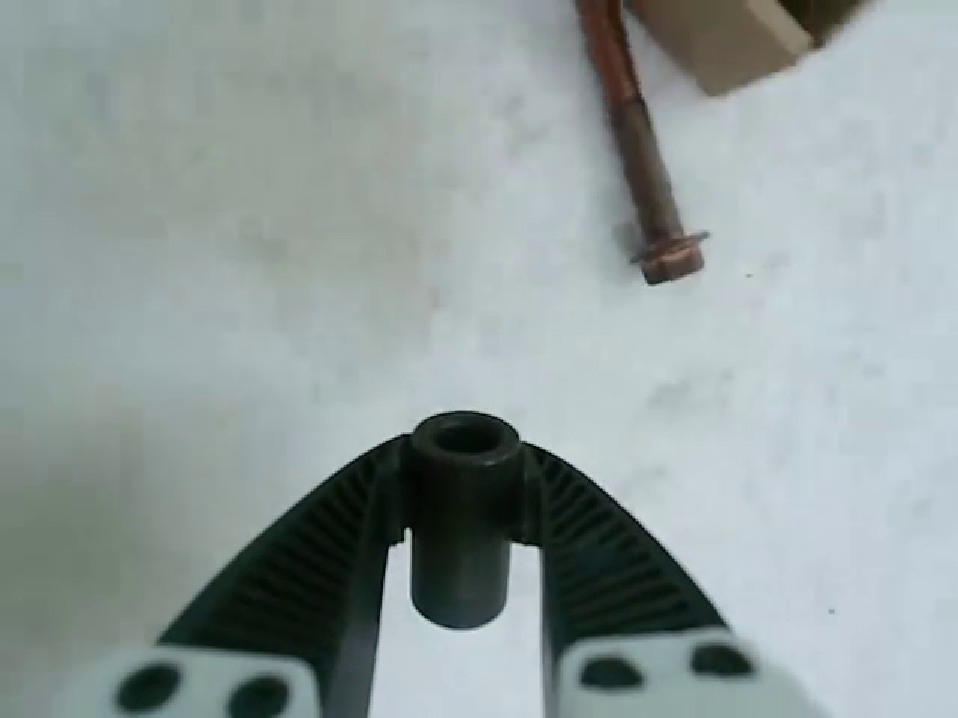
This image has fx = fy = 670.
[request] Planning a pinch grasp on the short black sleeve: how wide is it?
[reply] approx. 1.9 cm
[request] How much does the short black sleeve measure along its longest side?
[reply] approx. 4.0 cm
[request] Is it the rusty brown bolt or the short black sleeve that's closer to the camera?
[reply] the short black sleeve
